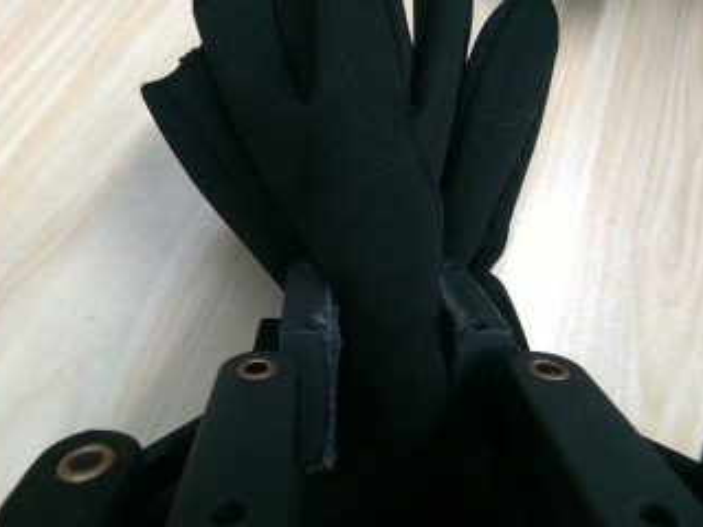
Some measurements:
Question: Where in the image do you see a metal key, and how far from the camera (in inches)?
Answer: I can't tell, because I don't see any metal key.

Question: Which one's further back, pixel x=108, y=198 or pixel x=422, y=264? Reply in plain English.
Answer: Between pixel x=108, y=198 and pixel x=422, y=264, the greater distance from the camera belongs to pixel x=108, y=198.

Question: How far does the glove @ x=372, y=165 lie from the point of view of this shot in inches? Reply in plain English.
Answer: The depth of the glove @ x=372, y=165 is 3 in.

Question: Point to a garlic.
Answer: I can't see the garlic here.

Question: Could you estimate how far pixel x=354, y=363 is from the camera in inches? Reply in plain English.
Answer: The camera's distance to pixel x=354, y=363 comes out to 3 in.

